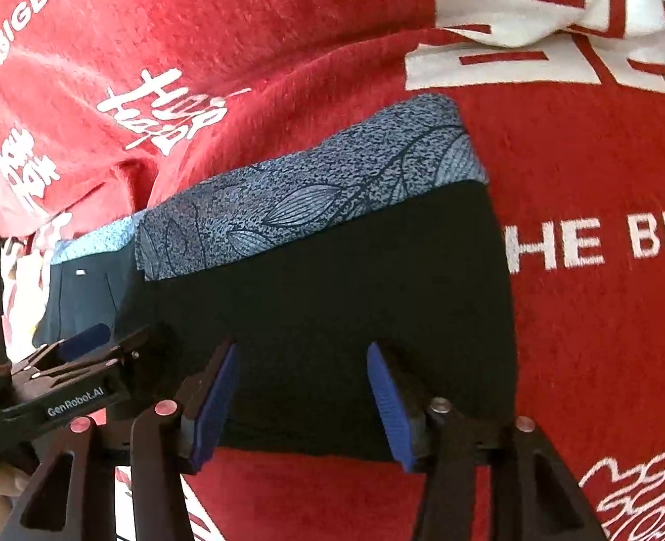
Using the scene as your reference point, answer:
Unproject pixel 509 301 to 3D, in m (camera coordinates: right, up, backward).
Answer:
(0.078, -0.013, -0.116)

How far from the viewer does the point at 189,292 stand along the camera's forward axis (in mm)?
178

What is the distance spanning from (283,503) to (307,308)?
0.133m

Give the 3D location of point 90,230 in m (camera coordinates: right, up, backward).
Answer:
(-0.369, 0.062, -0.356)

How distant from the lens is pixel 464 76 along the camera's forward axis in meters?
0.171

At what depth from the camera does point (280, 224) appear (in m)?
0.149

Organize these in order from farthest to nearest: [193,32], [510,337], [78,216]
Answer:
[78,216] → [193,32] → [510,337]

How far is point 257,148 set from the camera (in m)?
0.218

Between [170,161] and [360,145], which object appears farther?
[170,161]

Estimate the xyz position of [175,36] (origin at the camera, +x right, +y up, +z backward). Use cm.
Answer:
(-11.8, 18.8, -16.4)

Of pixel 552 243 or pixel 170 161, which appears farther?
pixel 170 161

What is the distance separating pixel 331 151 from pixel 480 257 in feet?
0.285

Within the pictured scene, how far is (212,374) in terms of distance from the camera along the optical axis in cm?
9.2

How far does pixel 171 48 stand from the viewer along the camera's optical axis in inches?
6.87

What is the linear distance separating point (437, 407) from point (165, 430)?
76 millimetres

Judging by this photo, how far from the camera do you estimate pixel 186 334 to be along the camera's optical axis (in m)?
0.174

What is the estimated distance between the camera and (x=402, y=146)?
12.6cm

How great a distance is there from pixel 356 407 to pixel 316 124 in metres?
0.188

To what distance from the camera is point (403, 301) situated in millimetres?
127

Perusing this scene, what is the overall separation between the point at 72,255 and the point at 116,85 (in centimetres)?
23.5

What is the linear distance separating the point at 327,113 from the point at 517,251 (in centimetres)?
16.0

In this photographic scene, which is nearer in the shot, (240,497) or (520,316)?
(520,316)

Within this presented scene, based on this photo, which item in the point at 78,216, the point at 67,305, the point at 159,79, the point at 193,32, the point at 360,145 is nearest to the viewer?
the point at 360,145
